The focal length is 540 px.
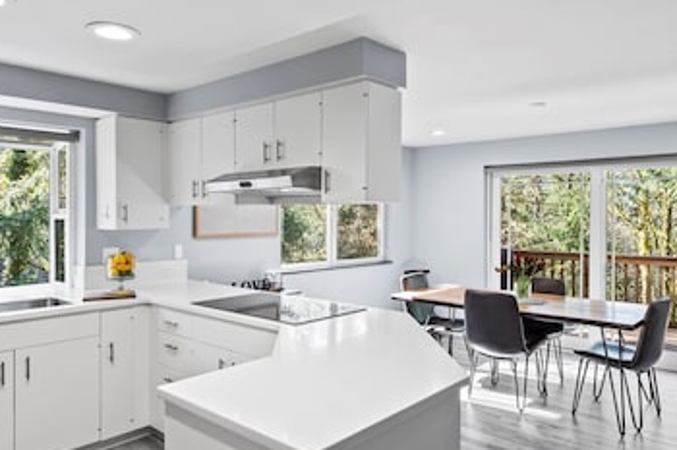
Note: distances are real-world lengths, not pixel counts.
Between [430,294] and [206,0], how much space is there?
348 centimetres

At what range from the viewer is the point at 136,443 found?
335 cm

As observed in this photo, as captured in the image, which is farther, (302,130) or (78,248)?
(78,248)

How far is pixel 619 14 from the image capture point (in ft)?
7.85

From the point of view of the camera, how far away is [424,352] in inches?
83.4

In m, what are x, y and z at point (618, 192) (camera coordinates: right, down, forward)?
(2.82, -0.33, 5.43)

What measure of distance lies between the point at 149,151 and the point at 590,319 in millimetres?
3335

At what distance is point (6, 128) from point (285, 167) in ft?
6.40

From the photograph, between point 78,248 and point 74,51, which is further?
point 78,248

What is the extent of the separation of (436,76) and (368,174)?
43.3 inches

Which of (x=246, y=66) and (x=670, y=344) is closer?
(x=246, y=66)

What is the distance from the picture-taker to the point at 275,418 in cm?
142

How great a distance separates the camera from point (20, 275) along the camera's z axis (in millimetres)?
3736

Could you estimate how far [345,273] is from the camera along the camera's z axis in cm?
601

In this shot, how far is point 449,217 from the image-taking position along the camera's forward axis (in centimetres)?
658

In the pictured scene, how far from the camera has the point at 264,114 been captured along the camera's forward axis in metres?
3.22

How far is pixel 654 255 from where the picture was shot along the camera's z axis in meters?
5.33

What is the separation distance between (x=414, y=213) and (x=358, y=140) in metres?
4.29

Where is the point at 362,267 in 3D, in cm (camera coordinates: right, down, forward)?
(28, 50, 625)

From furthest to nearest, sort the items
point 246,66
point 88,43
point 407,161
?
point 407,161
point 246,66
point 88,43

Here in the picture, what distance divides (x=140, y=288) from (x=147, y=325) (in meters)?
0.42

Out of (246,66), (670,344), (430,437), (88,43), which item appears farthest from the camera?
(670,344)

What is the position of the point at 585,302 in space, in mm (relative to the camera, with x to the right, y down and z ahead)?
(2065, 652, 4479)
